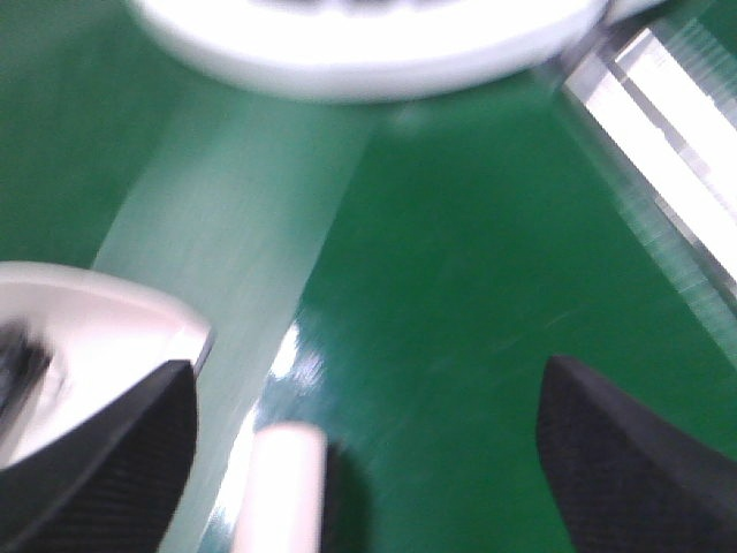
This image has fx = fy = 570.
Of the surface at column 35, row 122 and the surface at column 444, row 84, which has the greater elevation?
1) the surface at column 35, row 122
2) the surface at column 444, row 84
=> 2
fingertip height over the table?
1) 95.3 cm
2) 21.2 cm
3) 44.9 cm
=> 2
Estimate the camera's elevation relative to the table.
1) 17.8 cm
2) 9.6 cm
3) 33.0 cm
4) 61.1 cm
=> 3
